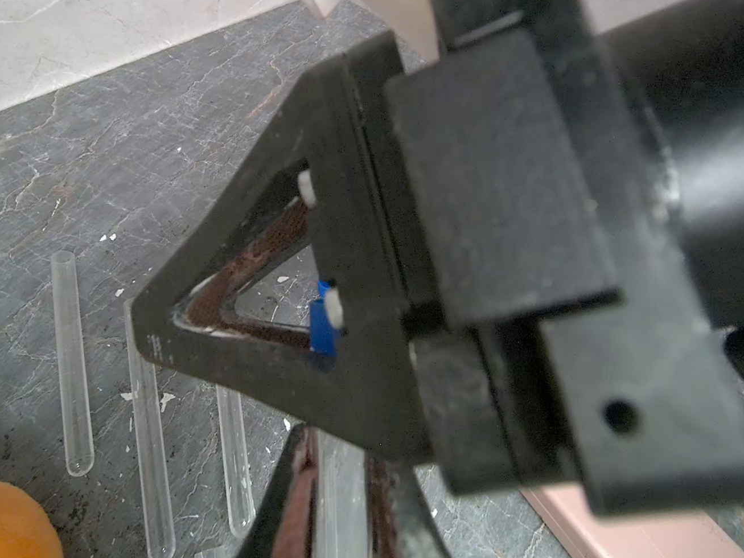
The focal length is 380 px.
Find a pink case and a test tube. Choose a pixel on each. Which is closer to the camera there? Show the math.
Pink case: at (650, 552), depth: about 20.3 cm
Test tube: at (66, 291), depth: about 28.5 cm
Compare the depths: 20.3 < 28.5
Answer: pink case
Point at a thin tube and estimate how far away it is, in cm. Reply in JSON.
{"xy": [149, 402], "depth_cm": 24.8}
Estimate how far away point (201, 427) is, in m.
0.245
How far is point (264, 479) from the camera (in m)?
0.232
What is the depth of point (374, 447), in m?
0.067
